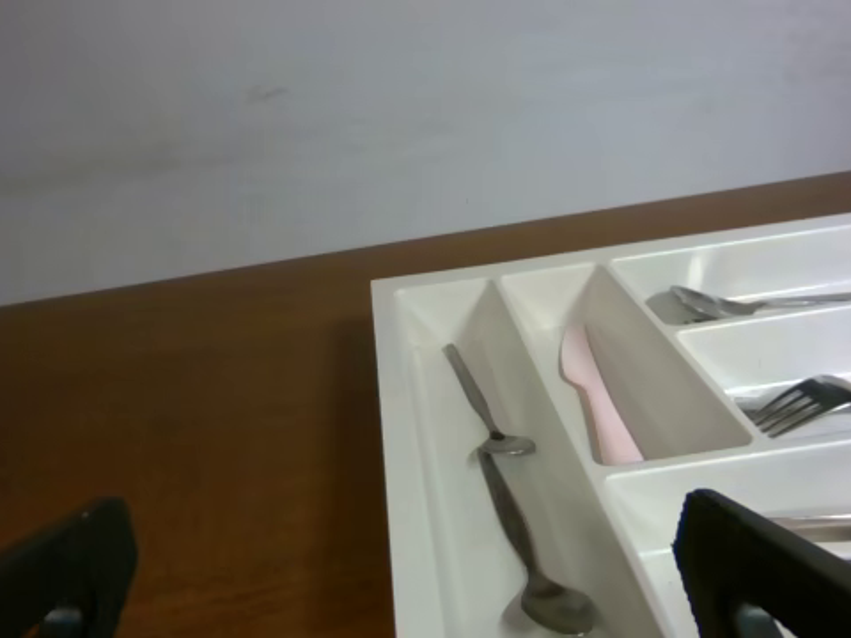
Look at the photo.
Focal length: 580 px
the metal spoon at (504,443) distance from fingertips = 0.253 metres
